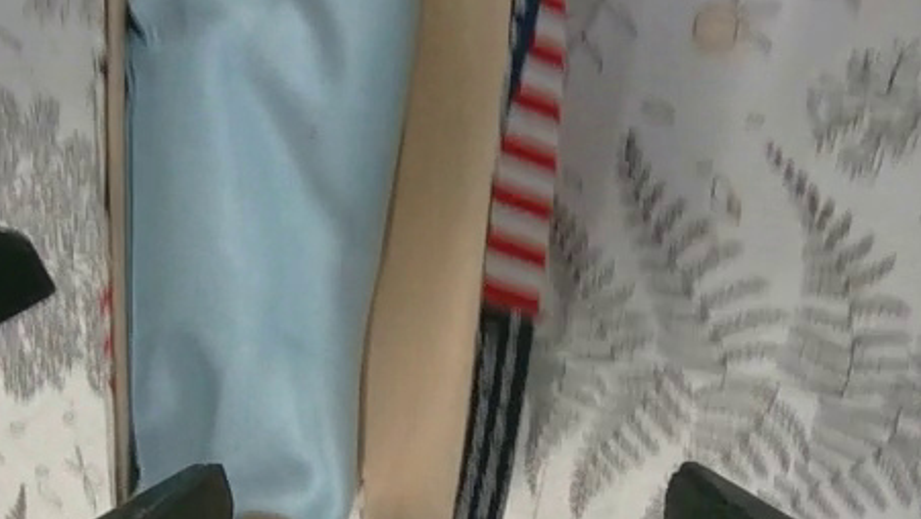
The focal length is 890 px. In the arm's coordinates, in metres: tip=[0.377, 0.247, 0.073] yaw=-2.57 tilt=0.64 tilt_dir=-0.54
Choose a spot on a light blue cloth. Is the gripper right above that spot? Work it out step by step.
Light blue cloth: pixel (274, 35)
Going straight down, the gripper lands at: (470, 443)
Offset right in the image ~ -0.050 m
Offset up in the image ~ 0.072 m
Image right, in the arm's axes = (cos(yaw), sin(yaw)) = (cos(-2.57), sin(-2.57)) = (-0.841, -0.541)
Image up, in the arm's axes = (-sin(yaw), cos(yaw)) = (0.541, -0.841)
Move = offset right * image right + offset up * image up = -0.050 * (-0.841, -0.541) + 0.072 * (0.541, -0.841) = (0.081, -0.034) m
New position = tip + move = (0.377, 0.247) + (0.081, -0.034) = (0.458, 0.213) m
Distance to move = sqrt(0.081**2 + (-0.034)**2) = 0.088 m
Lined up (within 0.02 m)? 0.088 >= 0.02, so no
